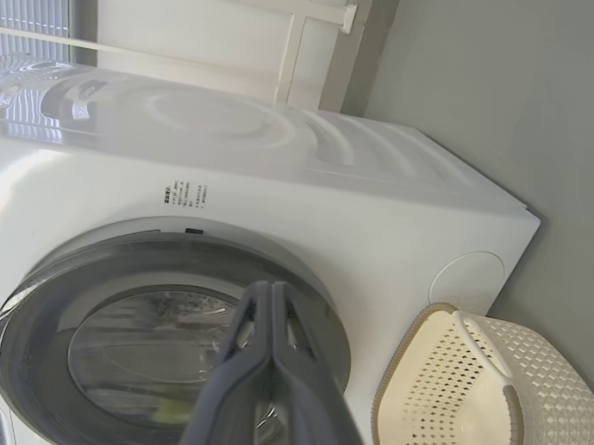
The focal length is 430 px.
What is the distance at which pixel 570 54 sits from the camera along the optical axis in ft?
1.87

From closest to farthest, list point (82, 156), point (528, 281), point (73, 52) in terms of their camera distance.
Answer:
point (82, 156), point (528, 281), point (73, 52)

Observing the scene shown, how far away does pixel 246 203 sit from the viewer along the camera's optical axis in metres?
0.47

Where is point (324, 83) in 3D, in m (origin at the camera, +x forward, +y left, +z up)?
(1.234, -0.076, 0.399)

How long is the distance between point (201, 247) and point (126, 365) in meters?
0.27

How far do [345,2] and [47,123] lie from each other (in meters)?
0.98

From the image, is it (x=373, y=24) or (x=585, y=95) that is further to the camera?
(x=373, y=24)

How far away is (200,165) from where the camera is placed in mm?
441

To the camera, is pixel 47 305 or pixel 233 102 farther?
pixel 233 102

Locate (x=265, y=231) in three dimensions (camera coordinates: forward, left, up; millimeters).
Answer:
(488, 37, -10)

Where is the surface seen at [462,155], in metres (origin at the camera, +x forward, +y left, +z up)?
(0.770, -0.284, 0.117)

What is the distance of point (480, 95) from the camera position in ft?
2.44

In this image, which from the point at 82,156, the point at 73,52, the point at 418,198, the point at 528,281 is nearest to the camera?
the point at 82,156

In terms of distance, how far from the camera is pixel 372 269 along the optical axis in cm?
54.6

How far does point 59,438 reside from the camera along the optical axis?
0.56 m

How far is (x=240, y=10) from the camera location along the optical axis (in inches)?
43.81

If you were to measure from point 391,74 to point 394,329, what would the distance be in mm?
734

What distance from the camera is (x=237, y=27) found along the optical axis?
1.13 m

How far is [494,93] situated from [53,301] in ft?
2.30

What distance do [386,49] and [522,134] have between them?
0.63 meters

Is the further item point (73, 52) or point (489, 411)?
point (73, 52)

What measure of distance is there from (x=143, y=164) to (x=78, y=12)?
87.4 centimetres

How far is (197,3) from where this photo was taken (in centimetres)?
108.1
